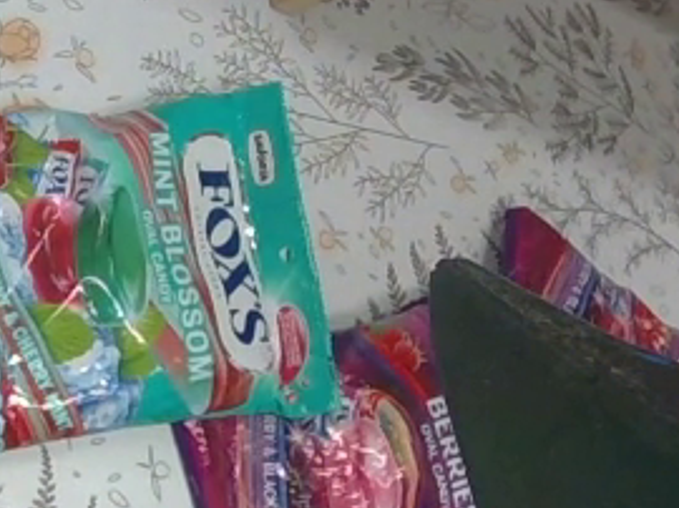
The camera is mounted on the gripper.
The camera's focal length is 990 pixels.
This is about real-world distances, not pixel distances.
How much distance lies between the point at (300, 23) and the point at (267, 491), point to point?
21.1 centimeters
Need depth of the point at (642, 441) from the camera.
9.5 centimeters
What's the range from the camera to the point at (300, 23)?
46.1 centimeters
